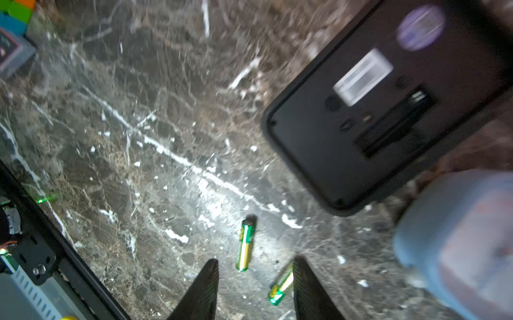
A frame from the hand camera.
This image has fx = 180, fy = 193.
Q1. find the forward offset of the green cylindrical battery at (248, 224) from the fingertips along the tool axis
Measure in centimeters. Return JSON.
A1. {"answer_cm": 7.7}

